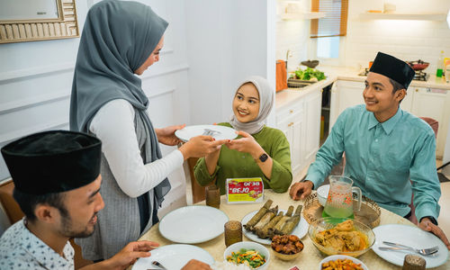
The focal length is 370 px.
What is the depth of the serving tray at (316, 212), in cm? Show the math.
Endpoints: (303, 207), (380, 212)
True size ~ 33.9 cm
Apparent size = sqrt((380 - 303)**2 + (212 - 207)**2) = 77 px
Depth = focal length * true size / apparent size = 370 * 33.9 / 77 = 162.9 cm
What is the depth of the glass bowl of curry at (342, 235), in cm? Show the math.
Endpoints: (308, 234), (375, 238)
True size ~ 24.7 cm
Apparent size = sqrt((375 - 308)**2 + (238 - 234)**2) = 67 px
Depth = focal length * true size / apparent size = 370 * 24.7 / 67 = 136.4 cm
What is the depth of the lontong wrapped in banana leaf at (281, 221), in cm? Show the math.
Endpoints: (294, 207), (268, 237)
True size ~ 15.4 cm
Apparent size = sqrt((294 - 268)**2 + (237 - 207)**2) = 40 px
Depth = focal length * true size / apparent size = 370 * 15.4 / 40 = 142.4 cm
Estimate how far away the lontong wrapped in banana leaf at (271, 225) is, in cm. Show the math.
Endpoints: (258, 236), (283, 215)
True size ~ 12.5 cm
Apparent size = sqrt((283 - 258)**2 + (236 - 215)**2) = 33 px
Depth = focal length * true size / apparent size = 370 * 12.5 / 33 = 140.2 cm
